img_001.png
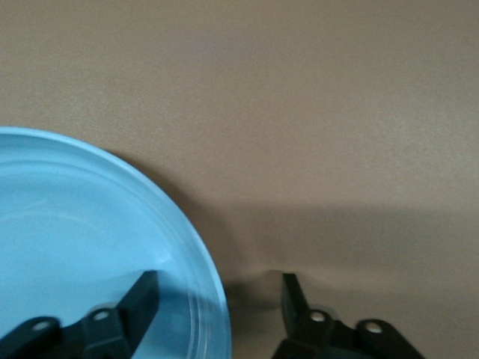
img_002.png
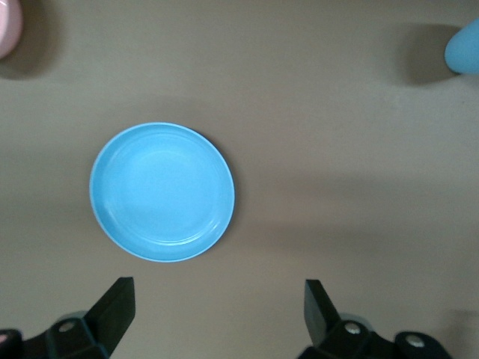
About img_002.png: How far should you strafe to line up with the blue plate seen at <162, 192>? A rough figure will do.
100 mm to the left
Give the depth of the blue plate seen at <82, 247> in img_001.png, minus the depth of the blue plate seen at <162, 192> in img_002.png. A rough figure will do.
-270 mm
